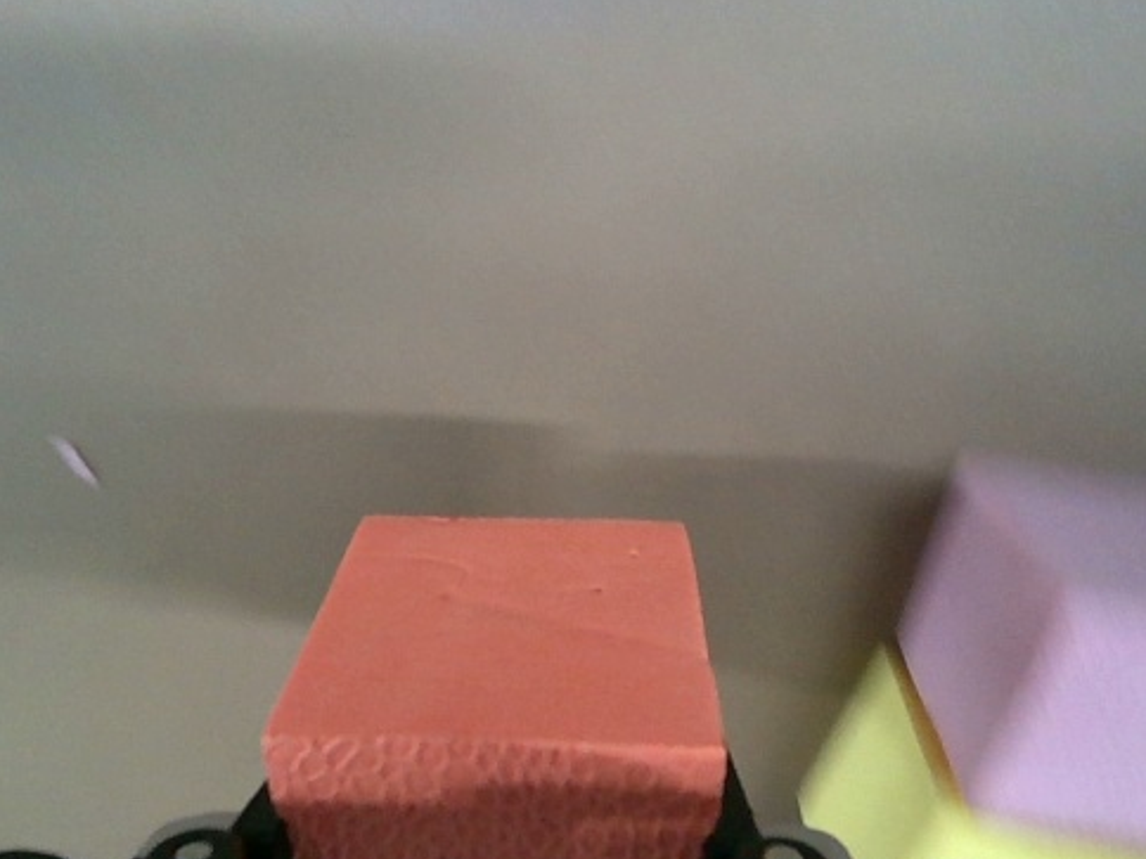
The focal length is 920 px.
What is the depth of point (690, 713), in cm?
11.9
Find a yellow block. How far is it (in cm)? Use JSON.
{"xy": [881, 793], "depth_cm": 23.9}
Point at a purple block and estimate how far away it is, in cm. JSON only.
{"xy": [1114, 654], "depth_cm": 16.2}
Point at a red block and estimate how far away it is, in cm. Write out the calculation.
Pixel: (498, 753)
Edge pixels: (266, 763), (723, 763)
Size in the image = 723 - 266 = 457 px
True size ≈ 5.7 cm
Distance = focal length × true size / size in the image = 920 × 5.7 / 457 = 11.5 cm
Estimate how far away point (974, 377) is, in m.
0.223
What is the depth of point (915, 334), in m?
0.219
